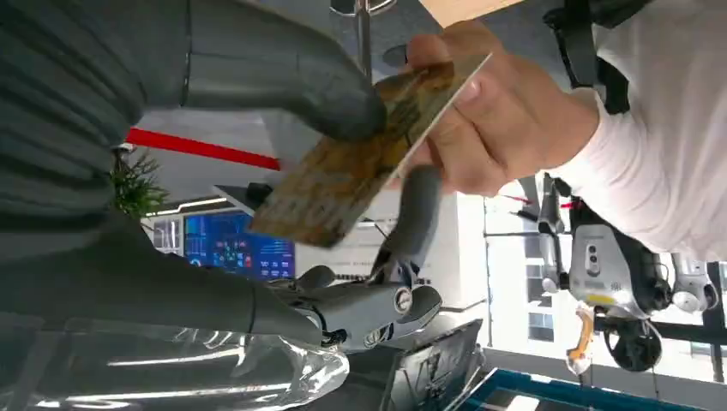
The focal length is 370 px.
**Length of the straight line joining point <619, 269> and point <608, 271>?
Options: 0.02 meters | 0.04 meters | 0.01 meters | 0.08 meters**
0.04 meters

**Say the depth of point <641, 306>.
Options: 15.30 meters | 6.97 meters | 3.17 meters | 1.45 meters**
1.45 meters

**Between point <641, 306> and point <406, 380>, what's the distance?
Options: 0.76 meters | 1.66 meters | 0.35 meters**
1.66 meters

**Camera distance of point <394, 29>?
Options: 2.06 meters | 9.40 meters | 4.40 meters**
2.06 meters

**How far does the camera sit from point <608, 271>?
Options: 1.53 meters | 2.68 meters**
1.53 meters

**Compute the depth of point <384, 22> in camera coordinates.
Options: 3.16 meters | 2.00 meters | 1.26 meters**
2.00 meters

**From the camera's point of view, which is nearer: point <406, 380> or point <619, 269>?
Options: point <619, 269> | point <406, 380>**
point <619, 269>

